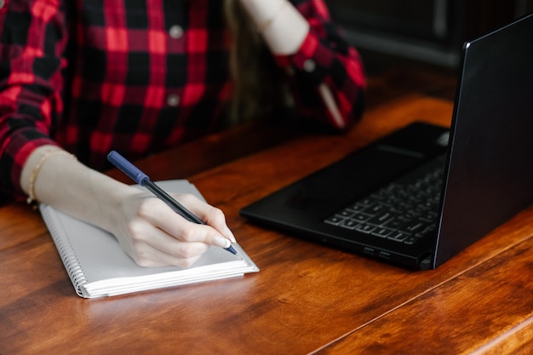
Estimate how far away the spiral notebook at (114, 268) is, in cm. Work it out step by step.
Edge pixels: (40, 206), (257, 270)
Physical span ~ 20.4 cm
Span in the image = sqrt((257 - 40)**2 + (270 - 206)**2) = 226 px
Focal length ~ 1250 px
Depth = focal length * physical span / span in the image = 1250 * 20.4 / 226 = 112.8 cm
